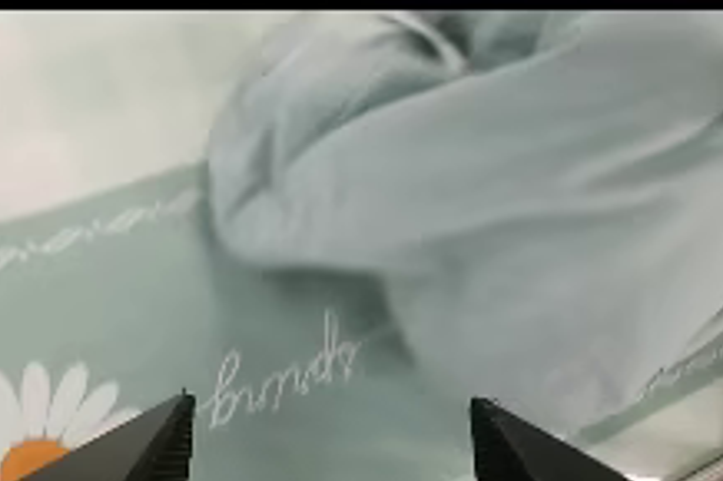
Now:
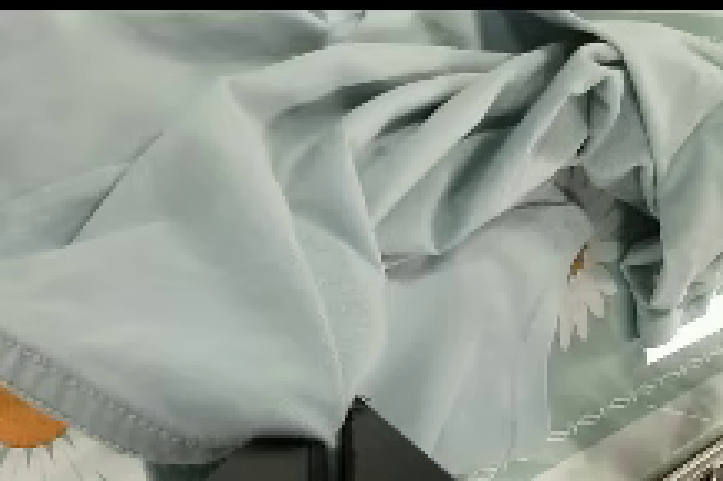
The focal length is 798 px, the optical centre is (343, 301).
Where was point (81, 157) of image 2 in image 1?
[37, 315]
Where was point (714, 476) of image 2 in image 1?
out of view
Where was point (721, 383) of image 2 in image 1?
out of view
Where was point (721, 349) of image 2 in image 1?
out of view
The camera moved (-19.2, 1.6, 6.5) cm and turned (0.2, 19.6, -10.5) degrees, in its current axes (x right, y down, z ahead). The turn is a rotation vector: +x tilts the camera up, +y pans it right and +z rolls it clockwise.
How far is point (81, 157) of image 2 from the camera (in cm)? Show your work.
Match in image 1: (37, 315)
Lens distortion: small
Without the rotation = (37, 315) rotated by (-0.2, -19.6, 10.5) degrees = (-335, 223)
Shift in x = -335 - 81 = -416 px
Pixels from centre = -335 - 343 = -678 px
Depth = (focal length * move right - pixels from centre * move ahead) / shift = (798 * (-19.2) - (-678) * 6.5) / (-416) = (-15321.6 - (-4407)) / (-416) = -10914.6 / (-416) = 26.2 cm
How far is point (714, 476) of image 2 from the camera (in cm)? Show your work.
Match in image 1: out of view, so can't triangulate
Depth by eye ~ 58.1 cm
